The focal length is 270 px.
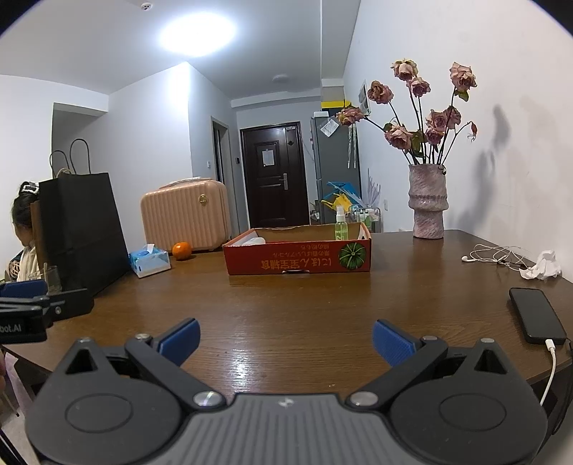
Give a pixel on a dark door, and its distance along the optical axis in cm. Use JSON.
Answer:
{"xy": [275, 175], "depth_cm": 493.9}

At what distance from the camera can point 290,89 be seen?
4.118 meters

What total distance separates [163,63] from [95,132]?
4.729 ft

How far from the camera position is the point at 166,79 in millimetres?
2549

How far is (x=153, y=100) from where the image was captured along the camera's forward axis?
103.70 inches

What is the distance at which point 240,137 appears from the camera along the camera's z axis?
4770 millimetres

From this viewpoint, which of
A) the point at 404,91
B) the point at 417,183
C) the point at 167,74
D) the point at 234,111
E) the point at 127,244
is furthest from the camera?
the point at 234,111

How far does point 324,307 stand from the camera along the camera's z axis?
1.360 feet

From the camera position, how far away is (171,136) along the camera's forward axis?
2.755 metres

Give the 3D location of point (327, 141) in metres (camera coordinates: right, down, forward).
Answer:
(0.488, -1.450, 3.082)

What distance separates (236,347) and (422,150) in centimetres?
76.1

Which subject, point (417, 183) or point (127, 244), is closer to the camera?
point (417, 183)

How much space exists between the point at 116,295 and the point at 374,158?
2386 millimetres

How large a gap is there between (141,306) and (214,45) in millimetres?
3146

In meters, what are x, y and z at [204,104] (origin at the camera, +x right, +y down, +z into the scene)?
(-1.167, -2.133, 3.142)

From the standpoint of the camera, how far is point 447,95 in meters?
0.763

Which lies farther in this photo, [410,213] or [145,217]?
[410,213]

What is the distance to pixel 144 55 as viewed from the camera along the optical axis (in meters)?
2.030

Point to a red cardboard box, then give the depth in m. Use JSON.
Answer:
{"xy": [297, 258], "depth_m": 0.566}

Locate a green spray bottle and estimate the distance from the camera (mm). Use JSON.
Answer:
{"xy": [340, 224], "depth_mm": 651}
